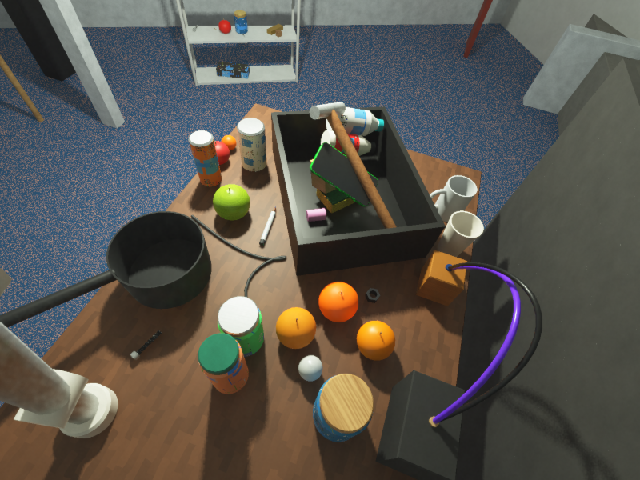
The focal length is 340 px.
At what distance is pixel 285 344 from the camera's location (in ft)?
1.981

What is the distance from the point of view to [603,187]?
0.596 m

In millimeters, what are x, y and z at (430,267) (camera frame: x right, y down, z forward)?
(219, 55, 676)

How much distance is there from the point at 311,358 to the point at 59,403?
1.157 ft

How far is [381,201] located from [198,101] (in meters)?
1.688

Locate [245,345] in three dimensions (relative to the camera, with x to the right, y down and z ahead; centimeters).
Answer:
(-12.5, 17.5, 56.7)

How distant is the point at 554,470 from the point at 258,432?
442 millimetres

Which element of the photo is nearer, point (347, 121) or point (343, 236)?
point (343, 236)

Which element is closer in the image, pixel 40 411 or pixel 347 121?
pixel 40 411

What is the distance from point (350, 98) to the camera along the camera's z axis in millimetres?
2168

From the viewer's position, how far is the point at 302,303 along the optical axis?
0.692 m

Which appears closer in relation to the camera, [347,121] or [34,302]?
[34,302]

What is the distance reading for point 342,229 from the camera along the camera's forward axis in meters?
0.805

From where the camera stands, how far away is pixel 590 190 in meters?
0.630

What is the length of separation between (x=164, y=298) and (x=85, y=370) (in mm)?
173

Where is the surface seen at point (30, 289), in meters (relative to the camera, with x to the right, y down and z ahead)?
(-1.091, 0.186, 1.284)

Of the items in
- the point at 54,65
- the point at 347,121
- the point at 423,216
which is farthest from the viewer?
the point at 54,65

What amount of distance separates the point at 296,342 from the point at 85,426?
33.8cm

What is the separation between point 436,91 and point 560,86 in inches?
29.14

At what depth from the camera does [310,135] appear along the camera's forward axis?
35.98 inches

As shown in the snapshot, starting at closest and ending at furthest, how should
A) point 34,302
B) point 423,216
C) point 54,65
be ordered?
1. point 34,302
2. point 423,216
3. point 54,65

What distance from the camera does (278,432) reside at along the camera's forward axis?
0.560 metres

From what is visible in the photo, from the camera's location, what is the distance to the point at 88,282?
57.2 centimetres
